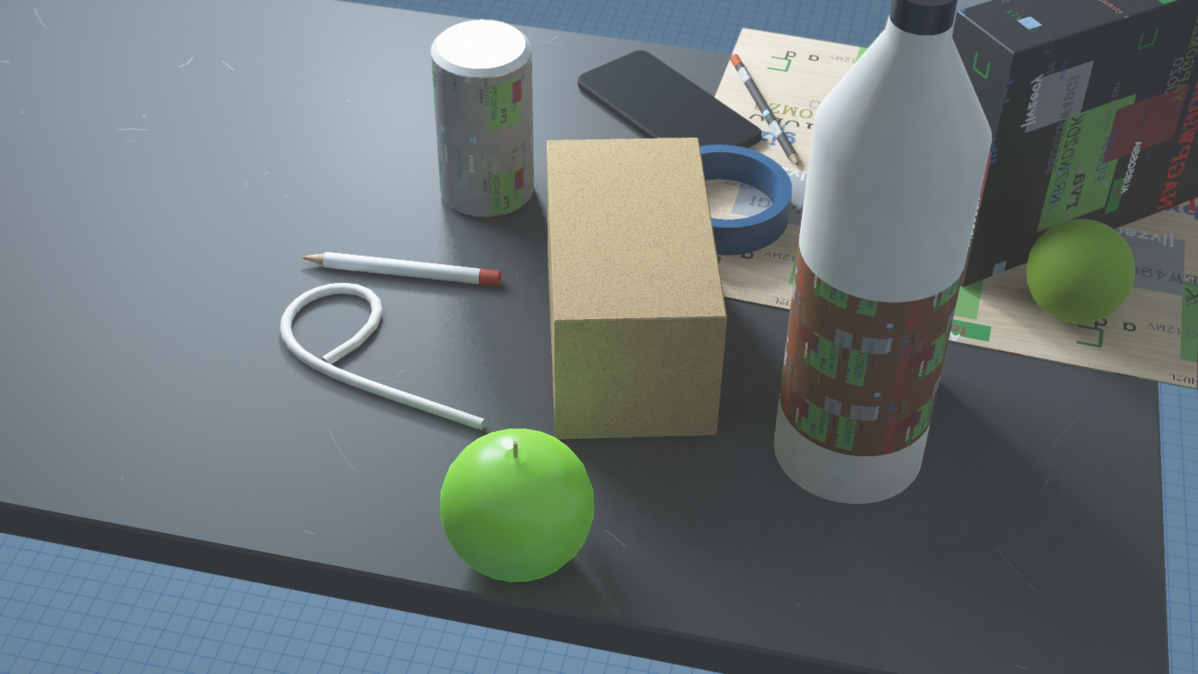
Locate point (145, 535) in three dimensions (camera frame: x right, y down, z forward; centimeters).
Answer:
(-25.6, 11.2, 91.2)

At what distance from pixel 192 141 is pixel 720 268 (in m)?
0.403

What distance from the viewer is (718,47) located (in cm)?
301.9

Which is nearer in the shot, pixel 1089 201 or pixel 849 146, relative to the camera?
pixel 849 146

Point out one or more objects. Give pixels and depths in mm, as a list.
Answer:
- pen [406,269]: 1067 mm

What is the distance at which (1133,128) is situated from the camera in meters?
1.054

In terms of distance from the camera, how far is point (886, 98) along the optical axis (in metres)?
0.768

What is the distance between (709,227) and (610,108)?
277 mm

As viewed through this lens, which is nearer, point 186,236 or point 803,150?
point 186,236

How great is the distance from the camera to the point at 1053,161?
103.3cm

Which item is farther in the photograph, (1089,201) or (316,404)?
(1089,201)

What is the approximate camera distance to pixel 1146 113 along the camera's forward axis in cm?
105.1

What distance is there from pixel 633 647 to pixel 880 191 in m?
0.284

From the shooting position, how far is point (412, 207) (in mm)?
1128

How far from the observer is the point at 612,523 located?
919 millimetres

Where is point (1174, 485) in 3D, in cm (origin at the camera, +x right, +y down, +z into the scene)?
(79.1, 20.4, 222.4)

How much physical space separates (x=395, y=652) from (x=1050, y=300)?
1194mm

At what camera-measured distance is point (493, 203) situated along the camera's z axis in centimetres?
110.8
